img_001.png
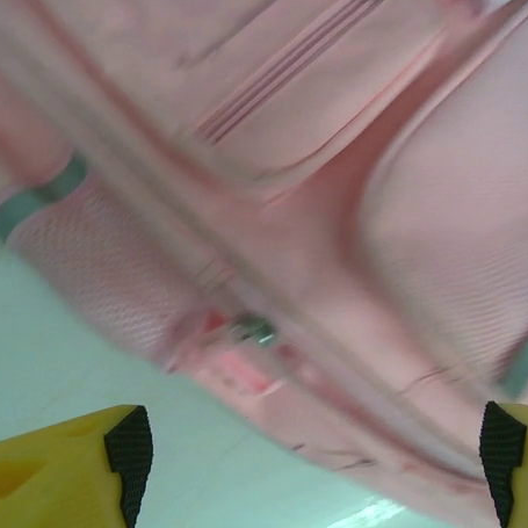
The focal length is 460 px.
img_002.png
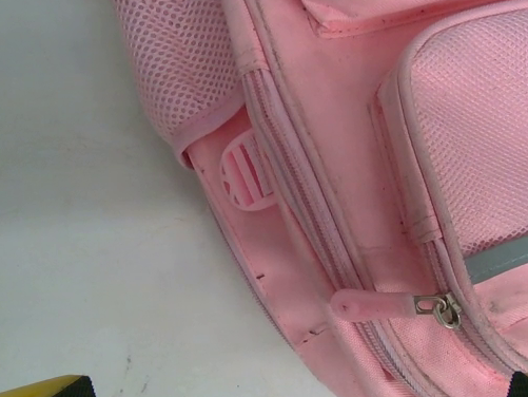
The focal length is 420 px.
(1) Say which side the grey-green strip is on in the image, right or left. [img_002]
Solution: right
